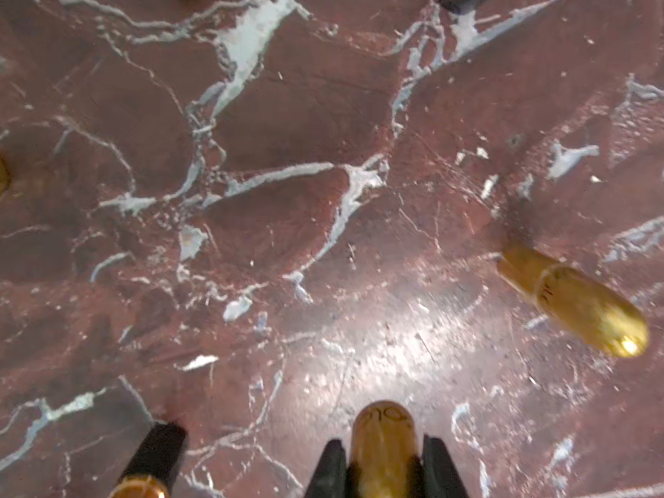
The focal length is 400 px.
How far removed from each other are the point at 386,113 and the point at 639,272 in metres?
0.145

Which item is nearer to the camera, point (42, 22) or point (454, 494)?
point (454, 494)

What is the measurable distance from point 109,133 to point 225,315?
7.9cm

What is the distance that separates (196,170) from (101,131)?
0.116 feet

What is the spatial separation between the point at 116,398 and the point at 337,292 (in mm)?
102

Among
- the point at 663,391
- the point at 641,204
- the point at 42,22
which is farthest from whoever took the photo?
the point at 663,391

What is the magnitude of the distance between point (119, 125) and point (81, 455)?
5.25 inches

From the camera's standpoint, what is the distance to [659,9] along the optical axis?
0.150 meters

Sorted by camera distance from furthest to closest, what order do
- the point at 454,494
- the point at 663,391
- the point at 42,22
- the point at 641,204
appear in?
1. the point at 663,391
2. the point at 641,204
3. the point at 42,22
4. the point at 454,494

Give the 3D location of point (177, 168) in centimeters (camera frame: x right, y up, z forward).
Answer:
(-5.8, 3.0, 16.2)

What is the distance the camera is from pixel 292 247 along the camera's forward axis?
17.1cm

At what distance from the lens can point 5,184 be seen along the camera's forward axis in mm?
161

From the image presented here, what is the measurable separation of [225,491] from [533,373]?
0.510ft

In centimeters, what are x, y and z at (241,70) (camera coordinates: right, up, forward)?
(-3.3, 6.4, 15.4)

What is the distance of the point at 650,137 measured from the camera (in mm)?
162

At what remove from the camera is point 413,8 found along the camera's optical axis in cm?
14.9

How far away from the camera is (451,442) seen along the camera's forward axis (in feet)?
0.643

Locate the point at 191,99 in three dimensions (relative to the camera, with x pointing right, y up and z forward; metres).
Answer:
(-0.052, 0.053, 0.156)

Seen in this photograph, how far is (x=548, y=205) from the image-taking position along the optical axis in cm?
16.9

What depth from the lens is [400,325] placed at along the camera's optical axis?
181 mm

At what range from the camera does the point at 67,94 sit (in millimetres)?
156
